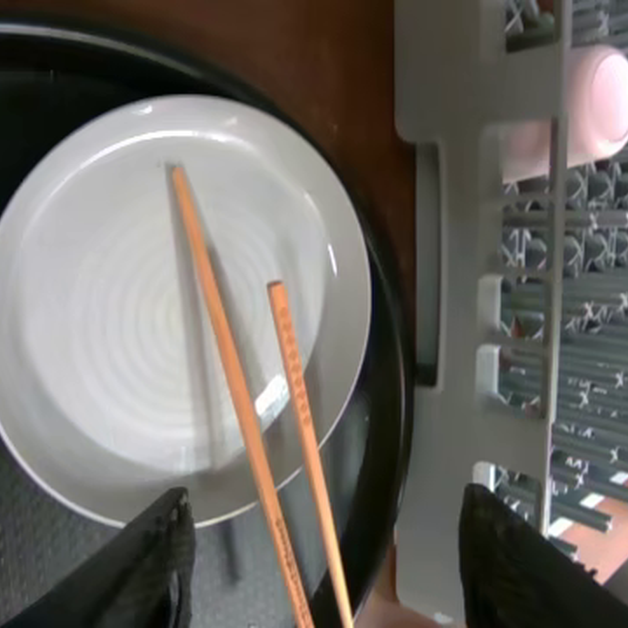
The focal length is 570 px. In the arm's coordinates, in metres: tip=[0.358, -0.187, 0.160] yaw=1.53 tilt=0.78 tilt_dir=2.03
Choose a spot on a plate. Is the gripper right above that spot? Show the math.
Plate: pixel (98, 365)
Going straight down, the gripper lands at: (48, 363)
Gap right in the image ≈ 0.019 m
Gap up in the image ≈ -0.004 m
Image right, in the arm's axes = (cos(yaw), sin(yaw)) = (cos(1.53), sin(1.53)) = (0.041, 0.999)
Image up, in the arm's axes = (-sin(yaw), cos(yaw)) = (-0.999, 0.041)
Move = gap right · image right + gap up · image up = 0.019 · (0.041, 0.999) + (-0.004) · (-0.999, 0.041) = (0.005, 0.019) m
Goal = tip + move = (0.358, -0.187) + (0.005, 0.019) = (0.363, -0.168) m
Distance to move = √(0.005² + 0.019²) = 0.01965 m
Lined up (within 0.02 m)? 0.01965 < 0.02, so yes
